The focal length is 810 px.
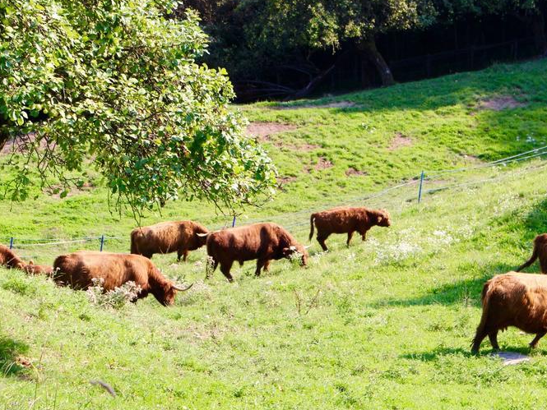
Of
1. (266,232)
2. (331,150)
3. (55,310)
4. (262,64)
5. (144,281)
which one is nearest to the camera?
(55,310)

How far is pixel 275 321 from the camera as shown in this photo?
1615 cm

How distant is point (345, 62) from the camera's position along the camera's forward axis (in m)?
62.2

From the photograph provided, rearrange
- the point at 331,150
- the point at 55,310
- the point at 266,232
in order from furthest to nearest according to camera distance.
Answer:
the point at 331,150 > the point at 266,232 > the point at 55,310

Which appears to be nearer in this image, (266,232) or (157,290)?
(157,290)

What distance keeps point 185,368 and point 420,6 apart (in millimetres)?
41922

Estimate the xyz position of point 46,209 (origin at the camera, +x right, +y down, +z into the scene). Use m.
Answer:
(-9.15, 0.19, 33.19)

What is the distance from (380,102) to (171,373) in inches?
1354

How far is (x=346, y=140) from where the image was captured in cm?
3934

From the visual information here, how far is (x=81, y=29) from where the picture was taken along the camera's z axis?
1277 centimetres

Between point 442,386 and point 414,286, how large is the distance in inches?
275

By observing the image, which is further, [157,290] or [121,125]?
[157,290]

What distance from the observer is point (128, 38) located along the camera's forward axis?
13.2 m

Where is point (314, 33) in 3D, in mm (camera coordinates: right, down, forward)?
(2370, -9910, 46245)

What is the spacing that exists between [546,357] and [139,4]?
28.3 feet

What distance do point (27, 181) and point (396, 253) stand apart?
1076 centimetres

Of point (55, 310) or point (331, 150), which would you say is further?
point (331, 150)

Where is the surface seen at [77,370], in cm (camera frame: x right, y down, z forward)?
(-277, 234, 1167)

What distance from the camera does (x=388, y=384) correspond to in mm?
11530

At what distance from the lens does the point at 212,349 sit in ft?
45.8

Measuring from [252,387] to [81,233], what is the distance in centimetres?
2056

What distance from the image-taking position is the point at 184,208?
111ft

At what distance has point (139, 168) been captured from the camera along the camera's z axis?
11.7 meters
